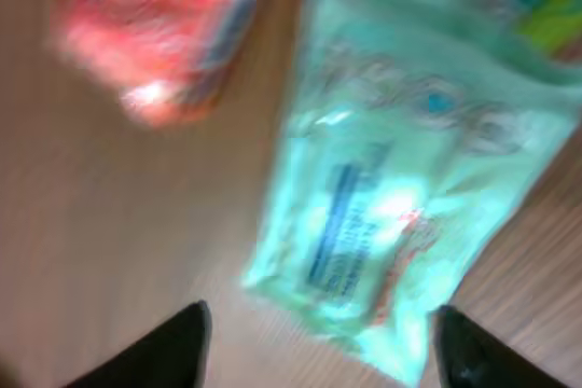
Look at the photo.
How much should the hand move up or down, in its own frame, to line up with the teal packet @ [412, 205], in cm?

2.2 up

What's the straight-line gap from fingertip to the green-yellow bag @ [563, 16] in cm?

11.0

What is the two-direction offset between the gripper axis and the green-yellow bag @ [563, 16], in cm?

6.9 to the right / 7.6 up

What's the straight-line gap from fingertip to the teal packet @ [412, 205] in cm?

4.5

